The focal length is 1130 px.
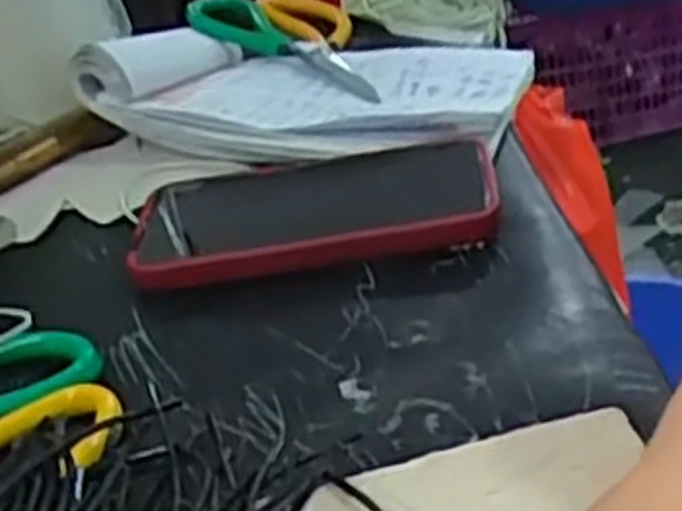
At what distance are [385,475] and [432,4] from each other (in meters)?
0.474

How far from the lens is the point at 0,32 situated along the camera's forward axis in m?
0.705

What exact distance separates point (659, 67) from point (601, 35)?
0.523 feet

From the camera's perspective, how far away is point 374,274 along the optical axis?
0.492 meters

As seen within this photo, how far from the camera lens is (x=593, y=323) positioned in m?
0.432

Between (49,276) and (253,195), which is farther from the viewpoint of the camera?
(253,195)

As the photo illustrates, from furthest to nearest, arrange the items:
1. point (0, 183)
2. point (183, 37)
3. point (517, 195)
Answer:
point (183, 37) → point (0, 183) → point (517, 195)

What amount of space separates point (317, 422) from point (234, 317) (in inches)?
3.32

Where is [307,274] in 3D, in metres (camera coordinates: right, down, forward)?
(-0.014, 0.009, 0.499)

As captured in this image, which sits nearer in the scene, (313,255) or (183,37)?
(313,255)

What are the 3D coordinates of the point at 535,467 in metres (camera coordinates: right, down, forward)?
(0.059, 0.064, 0.337)

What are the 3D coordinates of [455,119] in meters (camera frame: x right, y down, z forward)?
(0.058, -0.069, 0.567)

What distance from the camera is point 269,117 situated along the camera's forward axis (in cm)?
60.6

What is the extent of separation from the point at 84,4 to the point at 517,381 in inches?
16.60

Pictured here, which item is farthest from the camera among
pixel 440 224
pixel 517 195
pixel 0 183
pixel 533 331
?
pixel 0 183

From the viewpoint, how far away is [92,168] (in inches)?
24.19

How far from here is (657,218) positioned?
201.2 centimetres

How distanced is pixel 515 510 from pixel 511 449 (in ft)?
0.084

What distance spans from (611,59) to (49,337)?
201.0 centimetres

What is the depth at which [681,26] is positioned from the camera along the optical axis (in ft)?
7.553

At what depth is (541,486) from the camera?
330 millimetres

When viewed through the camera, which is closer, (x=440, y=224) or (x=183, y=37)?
(x=440, y=224)

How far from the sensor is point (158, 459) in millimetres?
371
